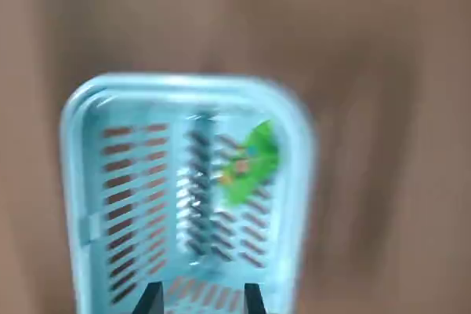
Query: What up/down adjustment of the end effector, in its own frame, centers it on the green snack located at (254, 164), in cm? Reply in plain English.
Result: It's 5.9 centimeters up in the gripper's frame.
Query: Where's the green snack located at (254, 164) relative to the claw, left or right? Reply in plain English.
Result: Right, judging by the image.
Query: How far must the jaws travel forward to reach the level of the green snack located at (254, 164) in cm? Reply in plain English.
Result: Around 24.3 centimeters to go.
